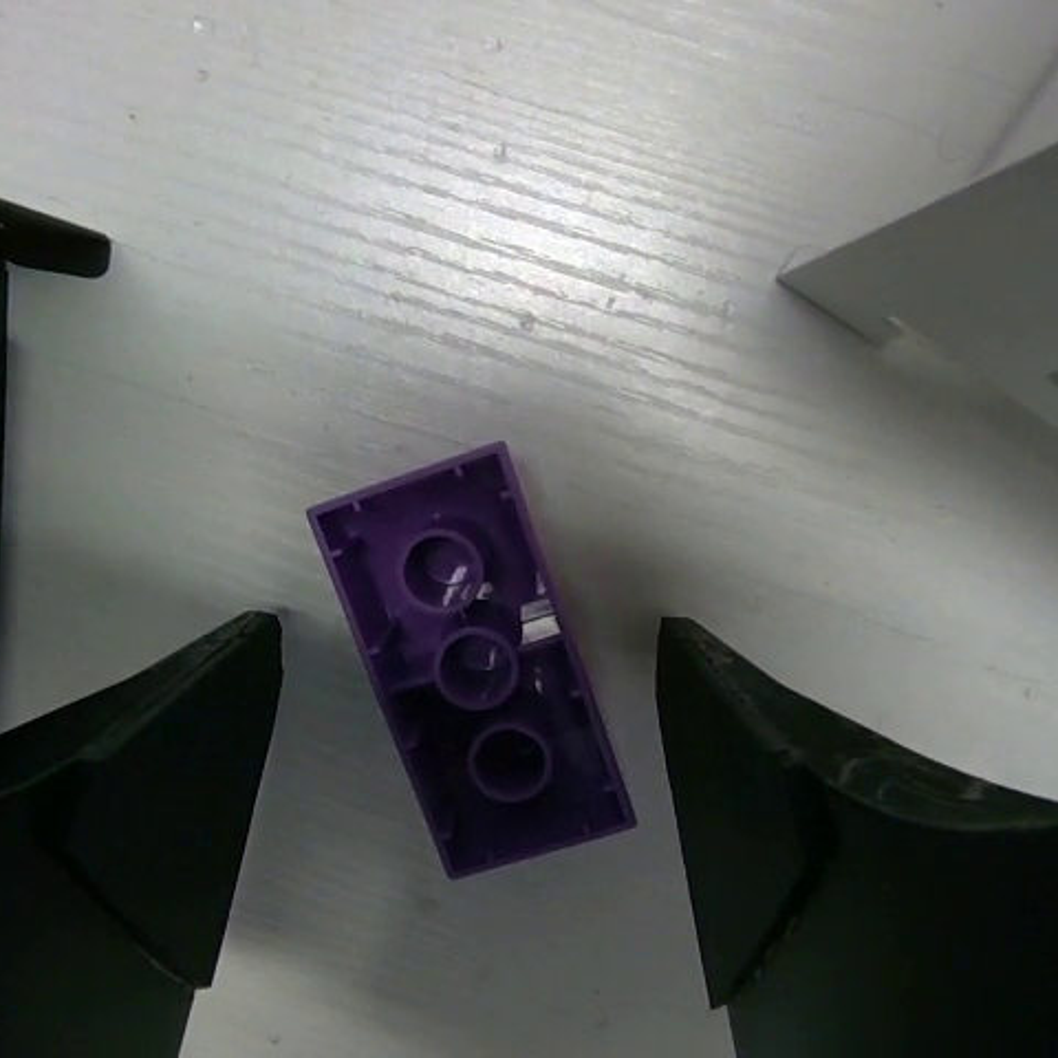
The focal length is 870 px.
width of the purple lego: 1.2 in.
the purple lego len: 2.5 in.
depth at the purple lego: 5.3 in.
